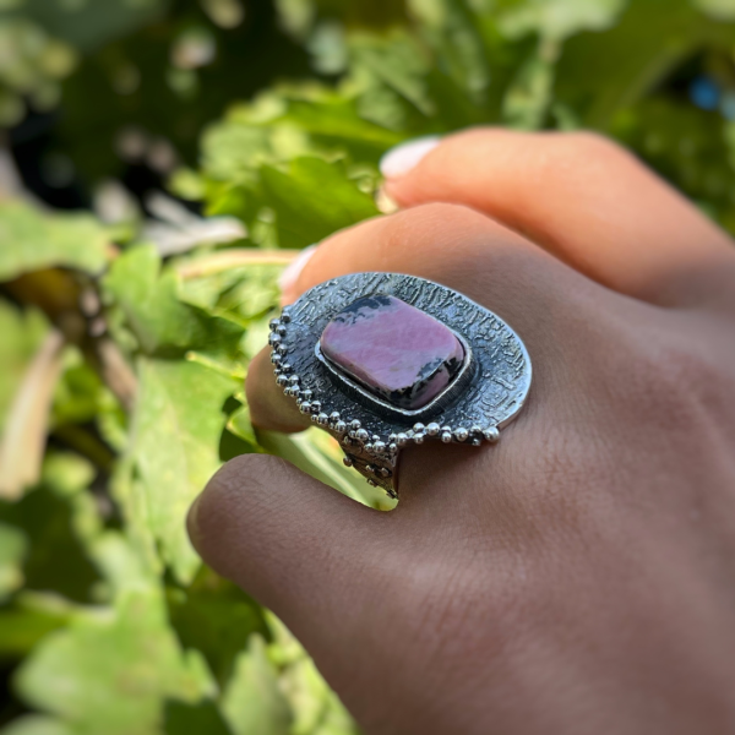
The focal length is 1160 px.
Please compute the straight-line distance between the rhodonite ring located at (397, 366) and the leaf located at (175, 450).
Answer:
1.8 inches
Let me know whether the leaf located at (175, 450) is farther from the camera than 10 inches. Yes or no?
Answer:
no
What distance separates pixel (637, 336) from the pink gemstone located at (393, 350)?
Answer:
1.4 inches
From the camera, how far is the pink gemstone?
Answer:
5.8 inches
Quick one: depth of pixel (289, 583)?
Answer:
5.6 inches
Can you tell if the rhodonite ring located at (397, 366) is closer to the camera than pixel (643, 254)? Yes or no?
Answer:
yes
